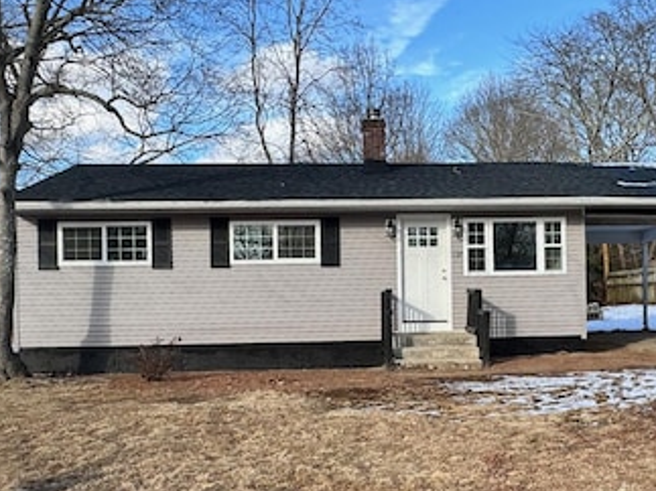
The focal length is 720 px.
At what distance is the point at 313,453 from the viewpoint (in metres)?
5.37

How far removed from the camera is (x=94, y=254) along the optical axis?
11991mm

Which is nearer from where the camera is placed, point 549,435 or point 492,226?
point 549,435

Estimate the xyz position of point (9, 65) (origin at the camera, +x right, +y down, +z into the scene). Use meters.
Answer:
(-5.16, -2.87, 12.31)

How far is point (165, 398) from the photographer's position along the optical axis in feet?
27.8

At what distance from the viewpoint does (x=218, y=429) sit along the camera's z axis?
6.39m

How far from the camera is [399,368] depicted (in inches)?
441

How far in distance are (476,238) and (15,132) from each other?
7484mm

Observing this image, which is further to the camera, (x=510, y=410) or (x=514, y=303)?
(x=514, y=303)

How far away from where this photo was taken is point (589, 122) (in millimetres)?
31324

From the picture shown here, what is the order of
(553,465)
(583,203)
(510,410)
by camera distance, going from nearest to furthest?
(553,465) < (510,410) < (583,203)

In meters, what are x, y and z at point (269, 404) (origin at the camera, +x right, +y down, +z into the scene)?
(-0.62, 1.70, 7.49)

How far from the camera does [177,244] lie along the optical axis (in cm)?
1203

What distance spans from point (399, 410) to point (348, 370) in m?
4.22

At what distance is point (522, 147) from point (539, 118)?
1421mm

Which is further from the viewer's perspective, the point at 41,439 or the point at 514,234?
the point at 514,234

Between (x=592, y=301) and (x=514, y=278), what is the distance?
574 inches

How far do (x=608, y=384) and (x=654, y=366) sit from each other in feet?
6.95

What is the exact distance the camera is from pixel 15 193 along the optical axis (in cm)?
1127

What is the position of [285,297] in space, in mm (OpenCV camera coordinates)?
(-698, 892, 12003)

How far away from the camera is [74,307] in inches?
466

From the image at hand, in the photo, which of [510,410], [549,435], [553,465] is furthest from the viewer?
[510,410]

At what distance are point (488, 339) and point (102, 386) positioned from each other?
584 cm
